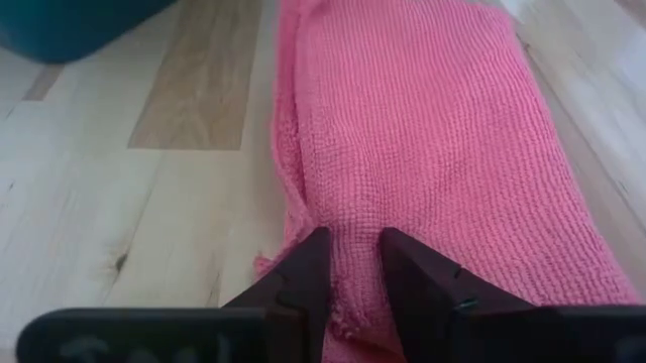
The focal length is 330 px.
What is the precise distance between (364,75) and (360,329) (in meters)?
0.10

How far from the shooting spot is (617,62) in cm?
19.2

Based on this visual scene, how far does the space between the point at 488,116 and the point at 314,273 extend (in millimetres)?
101

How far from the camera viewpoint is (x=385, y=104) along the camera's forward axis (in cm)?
13.6

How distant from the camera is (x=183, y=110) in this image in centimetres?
14.3

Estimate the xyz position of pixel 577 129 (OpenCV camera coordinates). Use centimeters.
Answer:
(12.2, -2.6, 15.7)

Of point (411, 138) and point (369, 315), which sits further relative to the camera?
point (411, 138)

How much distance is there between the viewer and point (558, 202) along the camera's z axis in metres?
0.11

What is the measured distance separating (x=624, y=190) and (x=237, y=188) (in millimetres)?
161

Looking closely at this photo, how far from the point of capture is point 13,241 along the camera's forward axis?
0.345 feet

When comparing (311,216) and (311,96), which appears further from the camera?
(311,96)

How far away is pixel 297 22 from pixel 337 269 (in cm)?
12.6

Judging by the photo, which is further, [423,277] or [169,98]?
[169,98]

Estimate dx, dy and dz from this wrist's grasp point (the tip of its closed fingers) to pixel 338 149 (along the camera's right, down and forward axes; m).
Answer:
(-0.006, -0.031, 0.013)

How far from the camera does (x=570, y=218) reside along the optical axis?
10.8cm

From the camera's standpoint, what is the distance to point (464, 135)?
128mm

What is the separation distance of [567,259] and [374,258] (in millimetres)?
61

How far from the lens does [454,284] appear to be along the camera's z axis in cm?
6.6

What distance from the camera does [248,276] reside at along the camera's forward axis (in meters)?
0.10

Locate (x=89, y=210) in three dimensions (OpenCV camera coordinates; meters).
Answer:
(-0.083, 0.009, 0.113)

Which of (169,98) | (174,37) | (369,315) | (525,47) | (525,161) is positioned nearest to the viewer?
(369,315)

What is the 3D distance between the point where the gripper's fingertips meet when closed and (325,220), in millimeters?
12

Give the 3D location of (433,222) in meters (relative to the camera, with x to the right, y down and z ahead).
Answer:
(0.037, 0.013, 0.112)

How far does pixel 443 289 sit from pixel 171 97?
138 mm

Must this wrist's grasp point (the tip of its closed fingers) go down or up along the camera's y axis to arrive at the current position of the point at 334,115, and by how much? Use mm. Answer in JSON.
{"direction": "up", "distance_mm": 46}

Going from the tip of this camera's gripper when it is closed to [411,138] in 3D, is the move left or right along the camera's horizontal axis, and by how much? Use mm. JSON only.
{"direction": "right", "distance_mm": 23}

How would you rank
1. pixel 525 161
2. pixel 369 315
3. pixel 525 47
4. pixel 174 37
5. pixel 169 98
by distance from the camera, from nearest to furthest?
pixel 369 315, pixel 525 161, pixel 169 98, pixel 174 37, pixel 525 47
